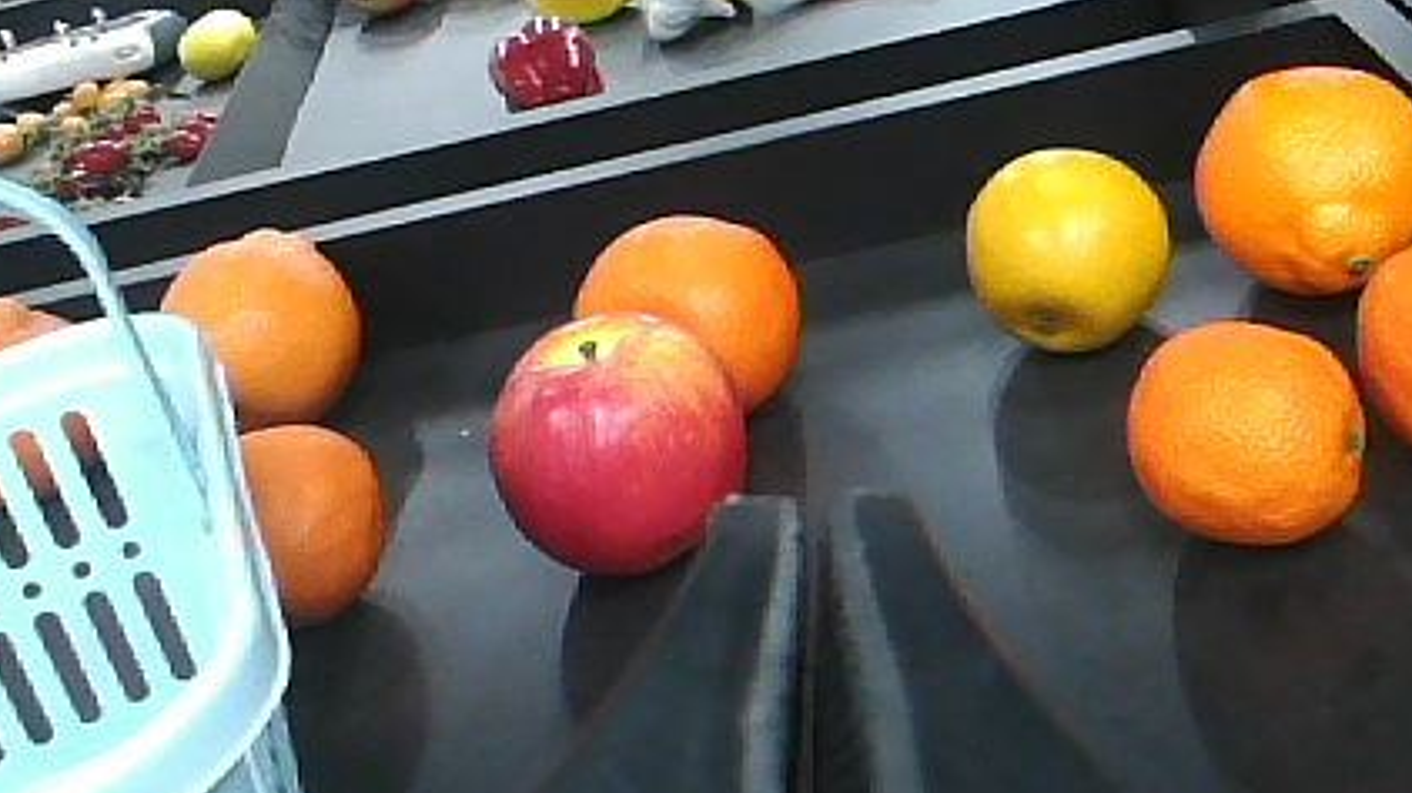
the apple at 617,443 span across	9.2cm
